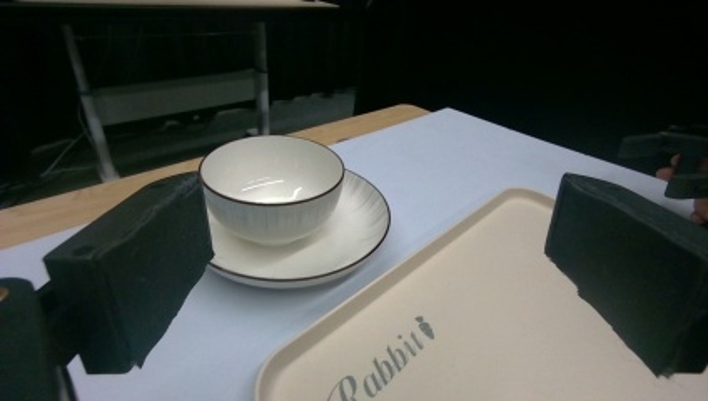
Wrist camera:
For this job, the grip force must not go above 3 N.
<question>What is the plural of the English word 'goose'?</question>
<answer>Geese</answer>
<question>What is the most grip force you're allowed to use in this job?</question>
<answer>I may use at most 3 N of grip force.</answer>
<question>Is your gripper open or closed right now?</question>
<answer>It's open</answer>
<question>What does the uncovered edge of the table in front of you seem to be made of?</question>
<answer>It seems to be made of light-coloured wood.</answer>
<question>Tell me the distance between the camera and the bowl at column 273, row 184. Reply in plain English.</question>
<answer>Around 356 millimetres.</answer>
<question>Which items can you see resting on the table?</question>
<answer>A bowl, a plate and a tray</answer>
